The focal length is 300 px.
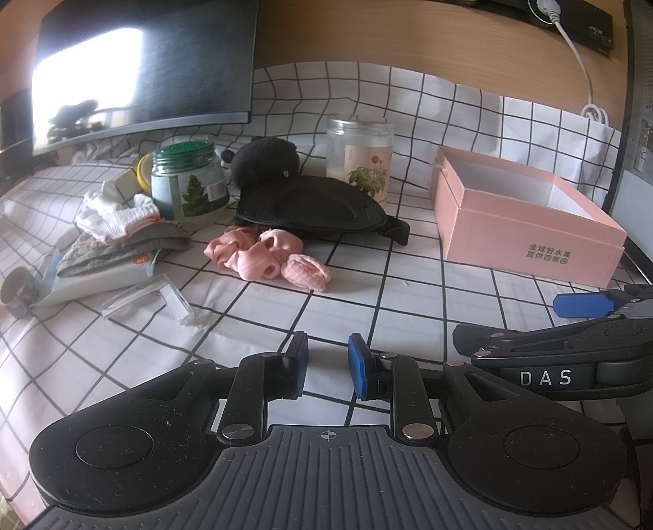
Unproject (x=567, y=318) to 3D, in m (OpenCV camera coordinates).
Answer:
(0.192, 0.040, 0.188)

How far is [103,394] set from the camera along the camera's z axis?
0.419 feet

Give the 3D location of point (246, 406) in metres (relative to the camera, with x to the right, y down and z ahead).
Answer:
(-0.020, 0.034, 0.068)

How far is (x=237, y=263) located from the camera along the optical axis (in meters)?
0.209

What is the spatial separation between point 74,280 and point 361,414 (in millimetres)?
232

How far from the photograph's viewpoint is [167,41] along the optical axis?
1.039 feet

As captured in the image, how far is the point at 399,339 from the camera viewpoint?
17.9cm

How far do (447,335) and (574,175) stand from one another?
0.379 meters

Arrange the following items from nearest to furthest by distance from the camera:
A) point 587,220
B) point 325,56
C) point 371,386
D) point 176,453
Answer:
1. point 176,453
2. point 371,386
3. point 587,220
4. point 325,56

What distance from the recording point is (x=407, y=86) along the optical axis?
363 mm

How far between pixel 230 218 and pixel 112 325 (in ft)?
0.576

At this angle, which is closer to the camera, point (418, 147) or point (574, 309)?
point (574, 309)

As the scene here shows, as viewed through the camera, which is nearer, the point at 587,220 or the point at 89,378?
the point at 89,378

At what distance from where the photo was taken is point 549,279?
237 mm

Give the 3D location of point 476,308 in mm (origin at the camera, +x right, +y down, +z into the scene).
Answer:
(108, 29, 203)

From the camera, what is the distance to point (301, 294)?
212 mm

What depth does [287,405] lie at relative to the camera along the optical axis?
0.456 ft

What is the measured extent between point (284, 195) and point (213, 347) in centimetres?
17.1

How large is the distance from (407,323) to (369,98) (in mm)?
359

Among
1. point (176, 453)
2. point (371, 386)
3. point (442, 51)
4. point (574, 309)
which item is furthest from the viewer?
point (442, 51)

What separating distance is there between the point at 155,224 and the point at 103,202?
0.271 ft

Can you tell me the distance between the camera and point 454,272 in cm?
24.1

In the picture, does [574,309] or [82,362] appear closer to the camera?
[82,362]
